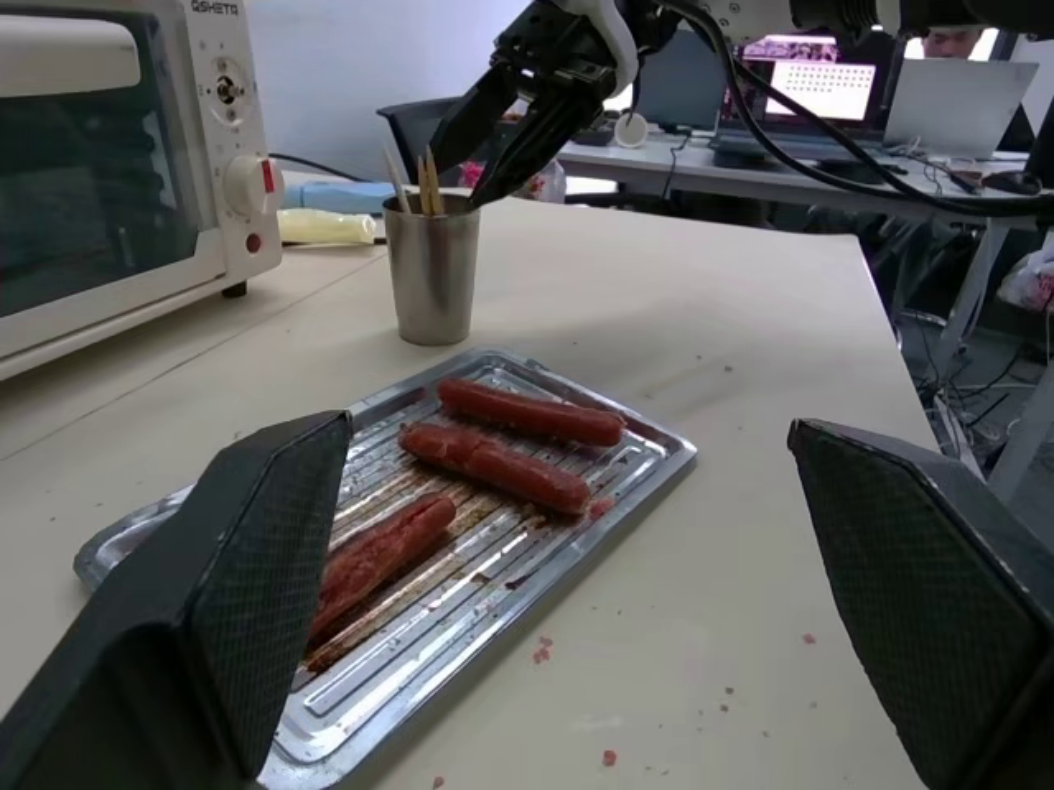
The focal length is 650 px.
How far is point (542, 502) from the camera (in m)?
0.284
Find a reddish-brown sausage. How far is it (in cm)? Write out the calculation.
Pixel: (364, 563)
Opposite edges: (356, 536), (388, 579)
Size in pixels = √((388 − 356)² + (579 − 536)²) = 54 px
Real size ≈ 2.0 cm
Depth = focal length × real size / size in pixels = 650 × 2.0 / 54 = 24.1 cm
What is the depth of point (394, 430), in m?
0.337
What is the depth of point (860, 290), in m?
0.597
